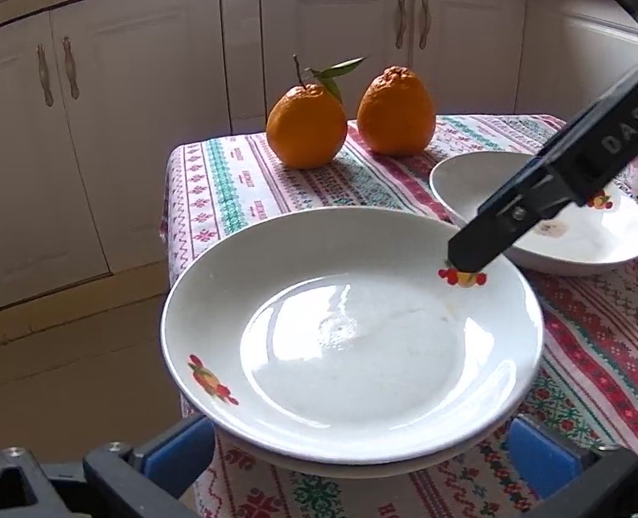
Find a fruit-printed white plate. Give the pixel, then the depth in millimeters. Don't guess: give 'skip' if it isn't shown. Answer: (x=349, y=331), 238 millimetres
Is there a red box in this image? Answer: no
